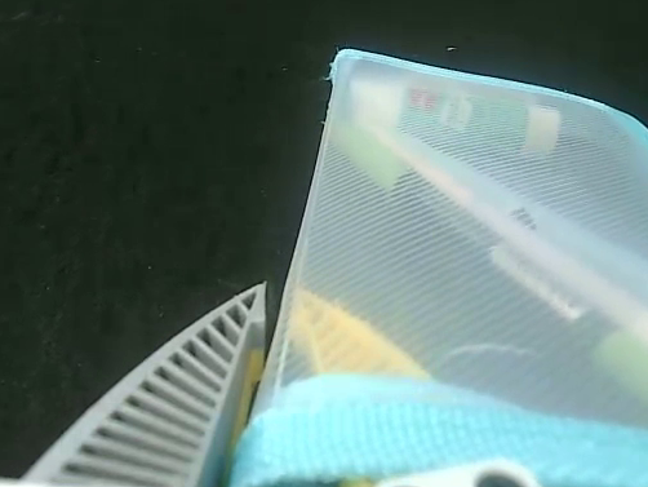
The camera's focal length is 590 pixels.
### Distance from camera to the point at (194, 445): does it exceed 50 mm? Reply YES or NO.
YES.

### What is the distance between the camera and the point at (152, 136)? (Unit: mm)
265

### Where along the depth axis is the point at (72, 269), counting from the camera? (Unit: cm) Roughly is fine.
25

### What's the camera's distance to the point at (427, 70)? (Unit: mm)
266

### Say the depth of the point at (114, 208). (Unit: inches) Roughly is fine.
10

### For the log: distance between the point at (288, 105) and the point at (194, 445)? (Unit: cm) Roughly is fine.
20

